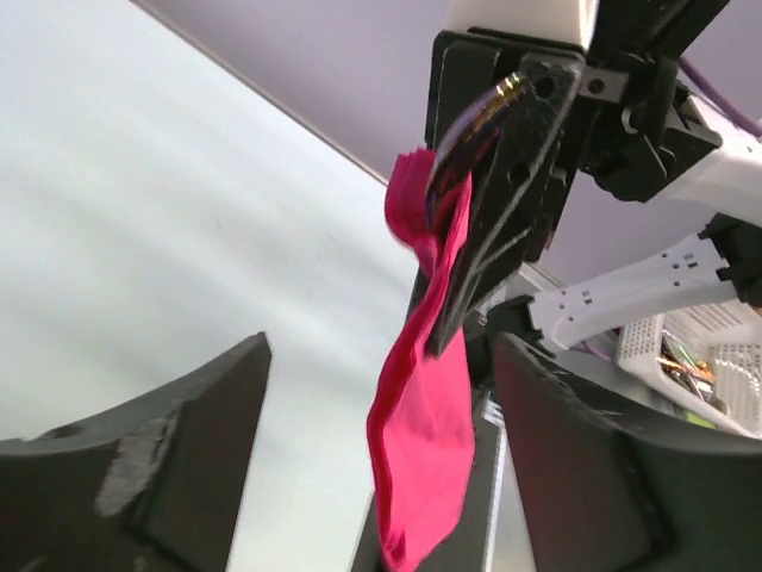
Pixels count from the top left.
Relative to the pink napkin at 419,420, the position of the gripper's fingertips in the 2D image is higher.
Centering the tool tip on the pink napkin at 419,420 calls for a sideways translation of 2 cm to the right.
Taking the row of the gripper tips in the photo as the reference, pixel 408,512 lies below it.
